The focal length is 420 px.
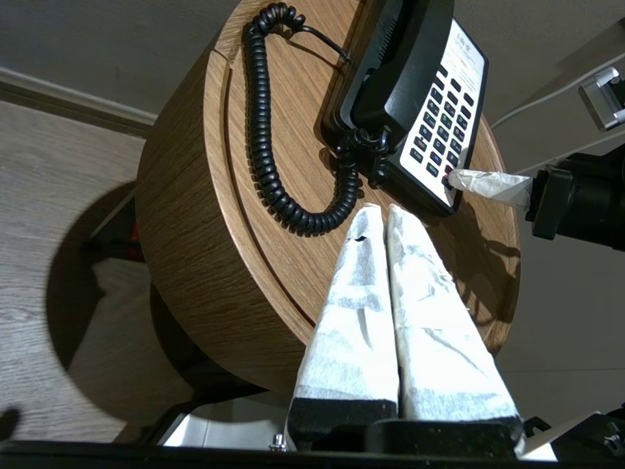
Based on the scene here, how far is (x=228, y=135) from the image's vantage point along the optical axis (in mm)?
289

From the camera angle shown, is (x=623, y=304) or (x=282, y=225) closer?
(x=282, y=225)

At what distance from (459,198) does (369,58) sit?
0.153m

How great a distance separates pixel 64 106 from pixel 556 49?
2.969 feet

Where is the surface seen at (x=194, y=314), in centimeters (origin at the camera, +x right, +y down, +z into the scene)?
(-9.8, 6.8, 36.5)

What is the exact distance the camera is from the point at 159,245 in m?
0.351

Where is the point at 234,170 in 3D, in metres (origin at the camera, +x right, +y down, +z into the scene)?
(-0.050, -0.041, 0.283)

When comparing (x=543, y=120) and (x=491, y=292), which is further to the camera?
(x=543, y=120)

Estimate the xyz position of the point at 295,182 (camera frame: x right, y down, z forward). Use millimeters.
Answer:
(-11, -39, 319)

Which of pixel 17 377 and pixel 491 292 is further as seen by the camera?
pixel 17 377

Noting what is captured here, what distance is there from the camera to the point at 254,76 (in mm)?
304

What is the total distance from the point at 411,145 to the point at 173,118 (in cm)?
19.3

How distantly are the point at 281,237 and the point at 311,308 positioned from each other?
0.178 ft

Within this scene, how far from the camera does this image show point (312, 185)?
1.085 feet

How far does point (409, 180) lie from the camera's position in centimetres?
35.7

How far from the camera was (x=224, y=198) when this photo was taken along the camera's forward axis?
0.270 m

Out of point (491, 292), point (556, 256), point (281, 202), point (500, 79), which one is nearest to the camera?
point (281, 202)

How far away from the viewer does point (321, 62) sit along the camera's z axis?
0.367 metres

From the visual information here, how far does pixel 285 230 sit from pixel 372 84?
0.453ft

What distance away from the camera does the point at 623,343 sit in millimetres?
875

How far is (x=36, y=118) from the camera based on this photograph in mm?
858

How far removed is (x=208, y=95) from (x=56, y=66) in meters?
0.642

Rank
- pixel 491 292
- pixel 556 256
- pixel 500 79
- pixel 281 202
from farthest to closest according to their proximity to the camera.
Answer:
pixel 556 256
pixel 500 79
pixel 491 292
pixel 281 202
